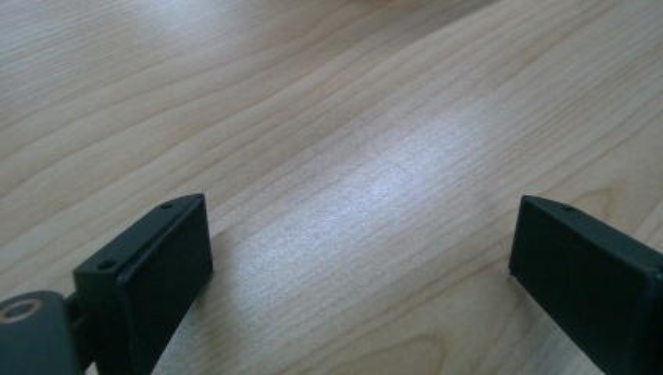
(1) Can you see whether the surface at <533, 322> or the surface at <160, 236> is farther from the camera?
Solution: Comparing the surface at <533, 322> with the surface at <160, 236>, the object at greater depth is the surface at <533, 322>.
(2) distance from camera to the surface at <538, 346> (centimetres)?
Solution: Relative to the camera, the surface at <538, 346> sits at a depth of 9.4 cm.
(3) What's the distance to the surface at <32, 41> from the camera position (centimetres)?
Solution: Seen from the camera, the surface at <32, 41> lies at a depth of 14.8 cm.
(4) What depth does the camera see the surface at <32, 139> at (centimetres)?
Solution: In camera coordinates, the surface at <32, 139> has a depth of 12.5 cm.
(5) The surface at <271, 22> — depth (centimetres)?
Solution: From where the picture was taken, the surface at <271, 22> is about 15.5 cm away.
